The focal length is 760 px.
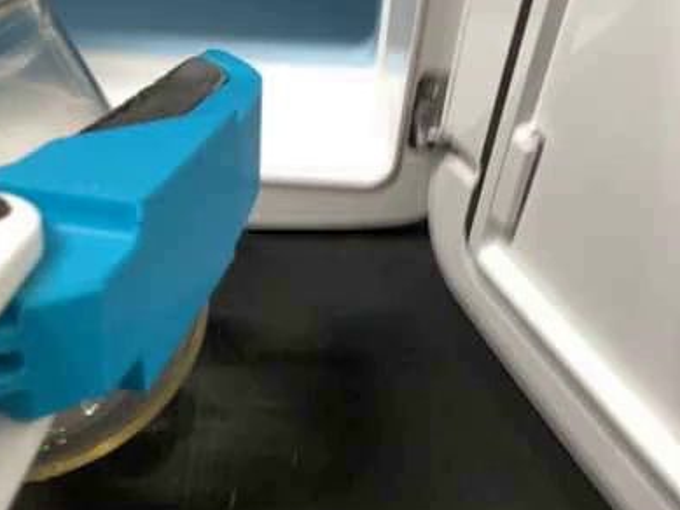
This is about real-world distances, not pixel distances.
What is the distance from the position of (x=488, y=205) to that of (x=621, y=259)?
5.2 cm

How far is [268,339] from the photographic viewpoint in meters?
0.27

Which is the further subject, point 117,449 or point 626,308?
point 117,449

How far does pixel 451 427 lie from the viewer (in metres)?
0.25

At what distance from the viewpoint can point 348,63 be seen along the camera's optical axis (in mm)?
356

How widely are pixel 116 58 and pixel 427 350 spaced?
0.650 ft

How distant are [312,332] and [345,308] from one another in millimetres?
17

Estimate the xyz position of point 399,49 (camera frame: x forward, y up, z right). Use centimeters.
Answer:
(28.1, 7.7, 2.2)

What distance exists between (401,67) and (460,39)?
0.04 m

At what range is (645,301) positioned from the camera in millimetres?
201

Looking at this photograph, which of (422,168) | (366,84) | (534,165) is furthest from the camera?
(366,84)

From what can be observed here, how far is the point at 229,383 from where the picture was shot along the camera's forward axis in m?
0.26

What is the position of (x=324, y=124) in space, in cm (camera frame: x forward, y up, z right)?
(32.0, 5.5, -0.7)

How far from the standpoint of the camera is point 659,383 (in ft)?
0.67

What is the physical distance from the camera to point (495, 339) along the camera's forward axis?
0.864 ft

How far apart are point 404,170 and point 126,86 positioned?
13.3 cm

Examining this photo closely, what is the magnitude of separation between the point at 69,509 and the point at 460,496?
11.2 centimetres

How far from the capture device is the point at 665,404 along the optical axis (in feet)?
0.67

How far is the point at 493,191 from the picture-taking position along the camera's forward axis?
240 millimetres

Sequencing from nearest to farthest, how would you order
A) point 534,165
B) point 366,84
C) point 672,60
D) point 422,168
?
1. point 672,60
2. point 534,165
3. point 422,168
4. point 366,84

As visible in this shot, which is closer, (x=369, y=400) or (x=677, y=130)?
(x=677, y=130)

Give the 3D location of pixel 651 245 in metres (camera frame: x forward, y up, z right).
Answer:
(0.194, 0.003, 0.079)

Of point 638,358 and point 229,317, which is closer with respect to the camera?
point 638,358
